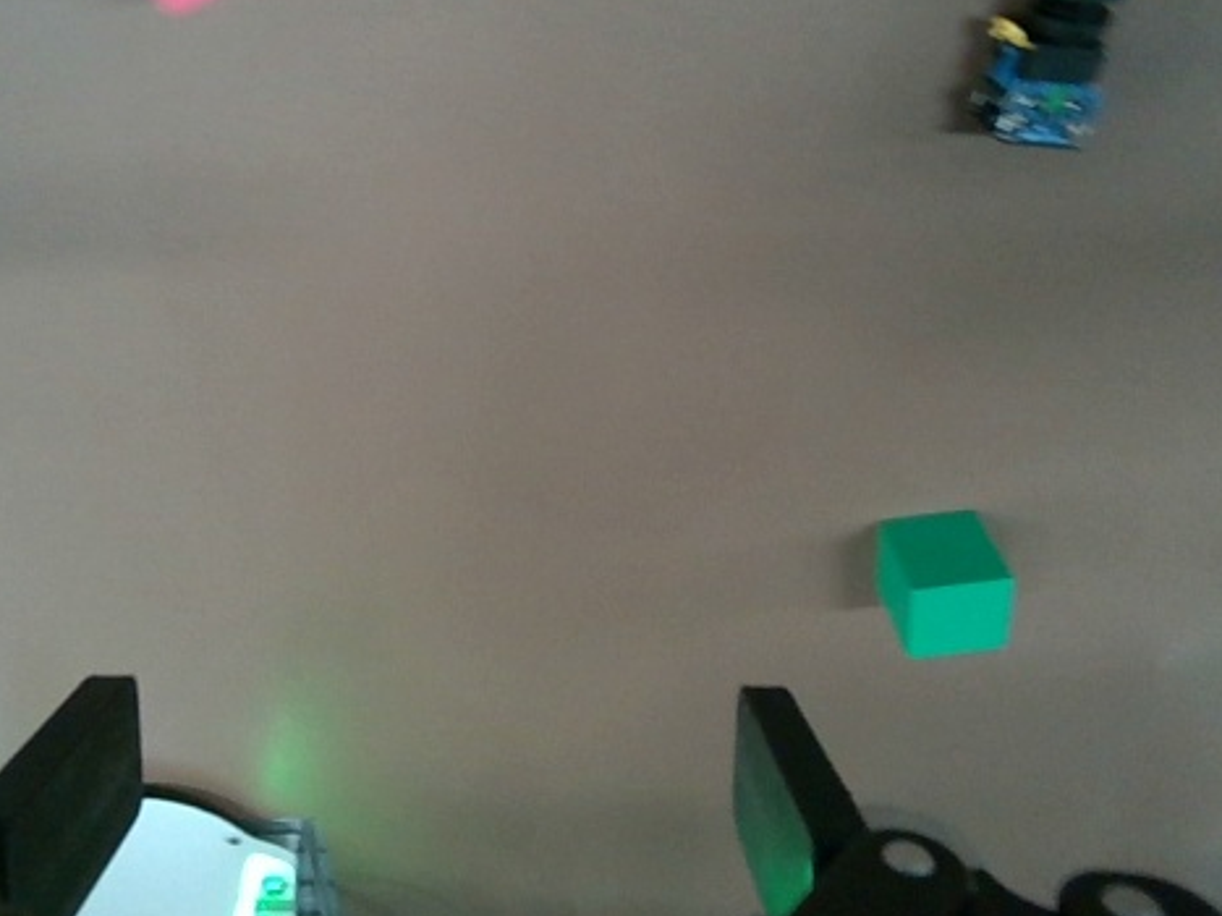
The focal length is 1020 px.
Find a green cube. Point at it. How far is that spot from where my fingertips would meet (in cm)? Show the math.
Where the fingertips would meet: pixel (439, 740), depth ~ 16.4 cm
Green cube: pixel (945, 579), depth ~ 48.7 cm
Forward = object depth - fingertip depth = 48.7 - 16.4 = 32.3 cm
Right of the fingertips ~ 22.4 cm
Down from the fingertips ~ 4.5 cm
Total distance = sqrt(forward**2 + right**2 + down**2) = sqrt(32.3**2 + 22.4**2 + 4.5**2) = 39.6 cm
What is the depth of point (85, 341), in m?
0.462
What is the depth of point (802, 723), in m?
0.134
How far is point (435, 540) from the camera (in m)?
0.529
